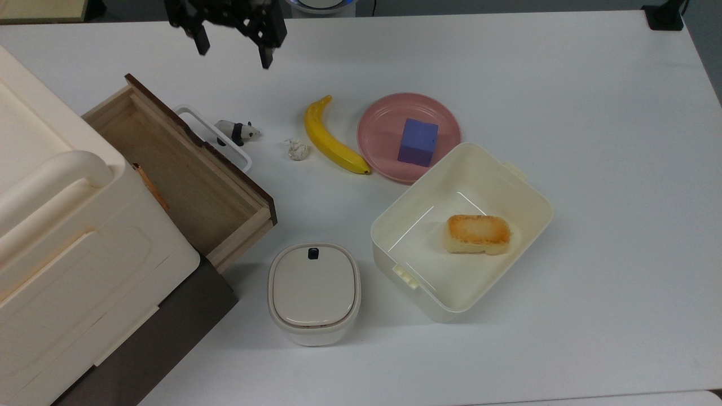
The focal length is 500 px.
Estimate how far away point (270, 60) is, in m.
0.66
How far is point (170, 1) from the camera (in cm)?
61.5
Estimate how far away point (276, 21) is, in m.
0.61
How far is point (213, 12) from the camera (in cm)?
61.2
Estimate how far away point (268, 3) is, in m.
0.59
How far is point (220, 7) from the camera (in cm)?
60.0
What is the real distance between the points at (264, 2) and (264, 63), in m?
0.09
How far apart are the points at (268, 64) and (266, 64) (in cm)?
0.3
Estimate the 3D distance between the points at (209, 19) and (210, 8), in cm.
2.3
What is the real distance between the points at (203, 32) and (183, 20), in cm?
3.2
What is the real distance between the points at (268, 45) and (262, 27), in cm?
2.3
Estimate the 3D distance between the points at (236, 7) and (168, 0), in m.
0.09
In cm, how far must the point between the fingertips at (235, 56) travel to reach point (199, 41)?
4.9
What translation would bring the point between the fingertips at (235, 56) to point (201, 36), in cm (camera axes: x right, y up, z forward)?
-4.2, 2.2, -1.5
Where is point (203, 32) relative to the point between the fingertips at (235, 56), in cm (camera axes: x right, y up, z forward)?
-3.9, 2.8, -1.4
